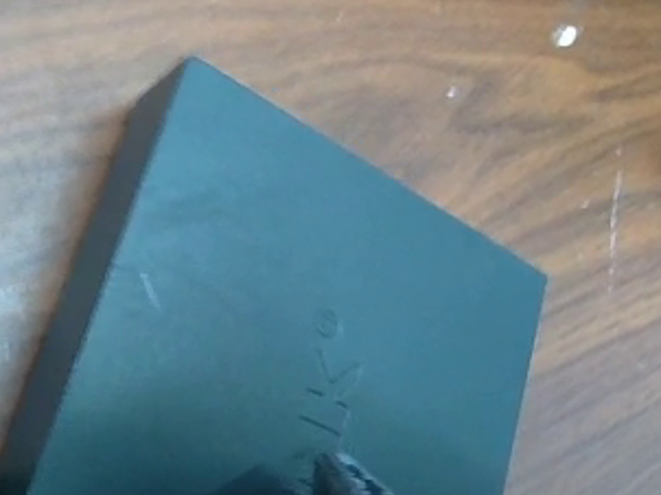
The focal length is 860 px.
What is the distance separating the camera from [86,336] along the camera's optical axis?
0.449ft

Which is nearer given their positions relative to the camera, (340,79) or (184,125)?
(184,125)

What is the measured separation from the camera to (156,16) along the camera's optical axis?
18.7 centimetres

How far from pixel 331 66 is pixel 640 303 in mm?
121

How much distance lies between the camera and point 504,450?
187 mm

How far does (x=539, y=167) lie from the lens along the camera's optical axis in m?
0.251

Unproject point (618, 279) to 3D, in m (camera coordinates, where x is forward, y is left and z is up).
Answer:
(0.262, -0.082, -0.010)

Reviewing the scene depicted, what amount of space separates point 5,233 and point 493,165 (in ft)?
0.442

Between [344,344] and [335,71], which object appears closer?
[344,344]

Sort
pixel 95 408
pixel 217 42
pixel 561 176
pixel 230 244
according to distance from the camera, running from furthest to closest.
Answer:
pixel 561 176 → pixel 217 42 → pixel 230 244 → pixel 95 408

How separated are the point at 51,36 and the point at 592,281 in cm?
16.3

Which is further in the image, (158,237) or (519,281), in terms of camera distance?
(519,281)

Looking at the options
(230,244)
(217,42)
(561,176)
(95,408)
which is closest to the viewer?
(95,408)

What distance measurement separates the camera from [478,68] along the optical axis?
24.4 centimetres

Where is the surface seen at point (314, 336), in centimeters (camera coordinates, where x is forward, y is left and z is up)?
(16.1, 0.3, -1.7)

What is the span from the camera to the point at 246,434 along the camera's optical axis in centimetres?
14.9

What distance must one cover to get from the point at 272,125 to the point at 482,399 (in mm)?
73

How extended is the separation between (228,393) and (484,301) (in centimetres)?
6.8

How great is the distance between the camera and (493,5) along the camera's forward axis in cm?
25.3

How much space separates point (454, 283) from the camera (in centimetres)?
18.6

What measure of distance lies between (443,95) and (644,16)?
0.097 metres

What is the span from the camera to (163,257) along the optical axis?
147 millimetres

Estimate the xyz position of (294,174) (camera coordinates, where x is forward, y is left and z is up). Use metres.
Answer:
(0.167, 0.007, 0.014)
